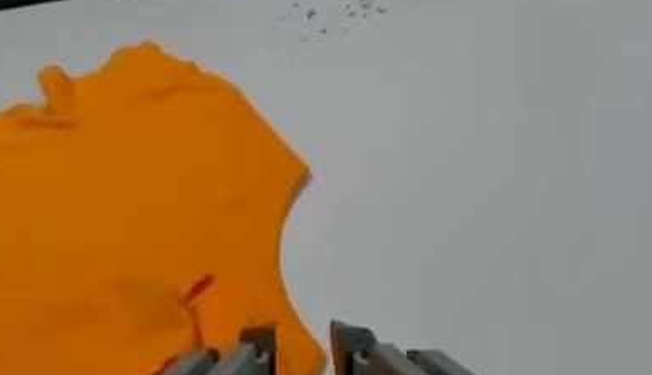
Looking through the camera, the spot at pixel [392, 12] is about 0.545 metres away.
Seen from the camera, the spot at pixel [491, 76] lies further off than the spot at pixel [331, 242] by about 0.115 metres.
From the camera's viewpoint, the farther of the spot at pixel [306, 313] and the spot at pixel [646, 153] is the spot at pixel [646, 153].
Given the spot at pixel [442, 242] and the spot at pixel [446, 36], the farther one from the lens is the spot at pixel [446, 36].
